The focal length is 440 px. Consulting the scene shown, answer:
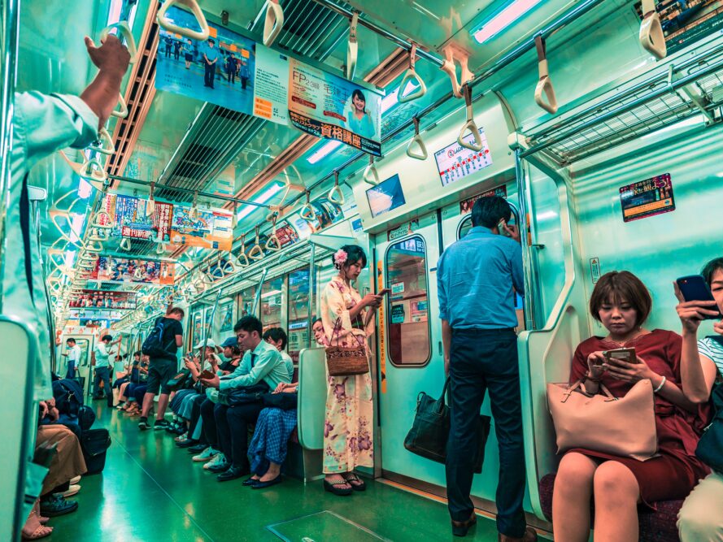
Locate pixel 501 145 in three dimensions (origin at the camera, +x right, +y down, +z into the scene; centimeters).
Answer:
(109, -97, 342)

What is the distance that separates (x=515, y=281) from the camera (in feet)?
9.96

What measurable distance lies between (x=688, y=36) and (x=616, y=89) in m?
0.63

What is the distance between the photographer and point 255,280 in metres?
7.76

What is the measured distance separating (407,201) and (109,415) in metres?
9.77

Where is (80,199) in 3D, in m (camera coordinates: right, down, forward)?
(-4.31, -1.10, 6.80)

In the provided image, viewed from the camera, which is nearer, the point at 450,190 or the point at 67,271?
the point at 450,190

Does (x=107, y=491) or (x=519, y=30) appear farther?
(x=107, y=491)

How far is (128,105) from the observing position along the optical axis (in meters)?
4.46

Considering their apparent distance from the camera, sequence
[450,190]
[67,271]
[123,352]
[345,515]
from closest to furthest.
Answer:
[345,515], [450,190], [67,271], [123,352]

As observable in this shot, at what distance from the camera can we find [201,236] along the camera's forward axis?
6.32 meters

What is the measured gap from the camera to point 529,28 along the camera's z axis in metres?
3.23

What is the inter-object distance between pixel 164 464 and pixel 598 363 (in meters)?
4.72

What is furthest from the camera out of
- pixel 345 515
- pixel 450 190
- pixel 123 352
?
pixel 123 352

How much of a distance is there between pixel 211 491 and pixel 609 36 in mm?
4728

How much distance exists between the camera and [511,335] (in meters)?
2.77

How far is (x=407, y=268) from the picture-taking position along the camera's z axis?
14.6ft

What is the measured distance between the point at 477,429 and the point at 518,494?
1.36 feet

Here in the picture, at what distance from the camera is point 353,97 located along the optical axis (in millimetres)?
3470

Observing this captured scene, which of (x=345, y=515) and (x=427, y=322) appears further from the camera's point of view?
(x=427, y=322)

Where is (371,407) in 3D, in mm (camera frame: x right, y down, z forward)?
(92, 1260, 4050)

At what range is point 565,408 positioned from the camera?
2104mm

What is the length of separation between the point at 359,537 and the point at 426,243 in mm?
2516
